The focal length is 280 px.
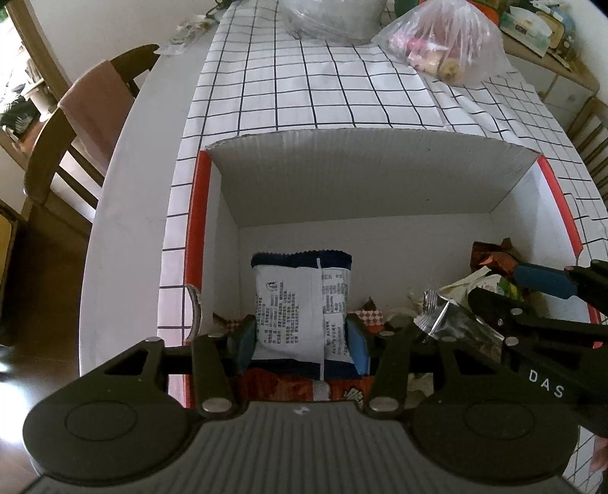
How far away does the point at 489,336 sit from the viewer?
15.2 cm

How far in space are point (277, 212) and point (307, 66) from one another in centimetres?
29.0

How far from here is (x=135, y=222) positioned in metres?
0.278

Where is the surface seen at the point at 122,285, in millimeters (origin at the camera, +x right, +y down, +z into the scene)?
(-184, 33, 250)

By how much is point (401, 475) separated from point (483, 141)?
22.3 centimetres

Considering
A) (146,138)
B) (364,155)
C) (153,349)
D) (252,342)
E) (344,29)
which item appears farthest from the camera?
(344,29)

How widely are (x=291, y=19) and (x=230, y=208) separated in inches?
16.70

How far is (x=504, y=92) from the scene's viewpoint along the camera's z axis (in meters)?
0.373

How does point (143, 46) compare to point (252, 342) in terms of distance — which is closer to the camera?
point (252, 342)

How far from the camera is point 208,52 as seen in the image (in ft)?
1.305

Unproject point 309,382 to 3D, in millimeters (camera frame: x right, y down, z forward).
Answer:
(5, 72, 147)

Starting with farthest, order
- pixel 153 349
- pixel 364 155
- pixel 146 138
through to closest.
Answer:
pixel 146 138
pixel 364 155
pixel 153 349

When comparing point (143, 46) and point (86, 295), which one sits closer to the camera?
point (86, 295)

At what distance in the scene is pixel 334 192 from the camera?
229 mm

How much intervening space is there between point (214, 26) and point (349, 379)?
2.348ft

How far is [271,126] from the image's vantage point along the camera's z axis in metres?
0.323

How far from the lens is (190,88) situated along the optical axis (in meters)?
0.372

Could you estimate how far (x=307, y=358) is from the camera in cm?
14.2

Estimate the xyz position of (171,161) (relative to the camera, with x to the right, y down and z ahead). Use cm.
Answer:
(-15.9, -11.3, 31.0)

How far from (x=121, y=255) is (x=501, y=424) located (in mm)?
327

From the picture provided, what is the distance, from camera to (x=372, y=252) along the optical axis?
0.255 metres

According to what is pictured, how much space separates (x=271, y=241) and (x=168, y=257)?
104 millimetres

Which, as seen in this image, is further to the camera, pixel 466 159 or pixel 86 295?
pixel 86 295
